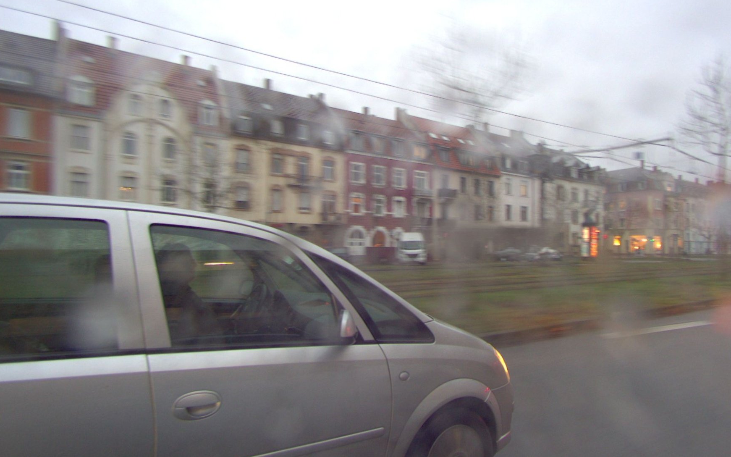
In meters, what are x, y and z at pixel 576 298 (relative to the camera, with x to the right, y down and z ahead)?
(4.52, 1.44, 8.76)

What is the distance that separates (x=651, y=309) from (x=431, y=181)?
136 ft

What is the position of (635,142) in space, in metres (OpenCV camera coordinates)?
(12.78, -3.90, 19.49)

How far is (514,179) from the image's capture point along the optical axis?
190 feet

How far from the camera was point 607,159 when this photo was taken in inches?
794

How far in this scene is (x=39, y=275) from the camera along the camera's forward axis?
1.48 m

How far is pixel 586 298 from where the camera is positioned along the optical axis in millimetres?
8915

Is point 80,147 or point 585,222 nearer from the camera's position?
point 80,147

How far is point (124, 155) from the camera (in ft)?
106

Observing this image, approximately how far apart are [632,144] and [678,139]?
143 inches

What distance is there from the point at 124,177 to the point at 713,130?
36.1 meters

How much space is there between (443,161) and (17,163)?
131ft

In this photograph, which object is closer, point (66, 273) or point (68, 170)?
point (66, 273)

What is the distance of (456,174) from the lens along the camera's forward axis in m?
51.8

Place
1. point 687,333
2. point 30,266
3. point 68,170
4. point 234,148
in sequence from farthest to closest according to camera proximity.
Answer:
point 234,148
point 68,170
point 687,333
point 30,266

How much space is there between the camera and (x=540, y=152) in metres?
27.8

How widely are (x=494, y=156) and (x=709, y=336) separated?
52.4 m

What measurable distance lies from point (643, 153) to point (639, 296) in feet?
42.1

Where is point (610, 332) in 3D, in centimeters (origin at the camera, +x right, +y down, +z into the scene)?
(418, 171, 697)

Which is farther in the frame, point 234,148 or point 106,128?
point 234,148

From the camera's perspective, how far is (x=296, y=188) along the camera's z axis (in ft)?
129

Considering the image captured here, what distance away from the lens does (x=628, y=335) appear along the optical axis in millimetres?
6811

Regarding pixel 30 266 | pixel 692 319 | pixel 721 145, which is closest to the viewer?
pixel 30 266
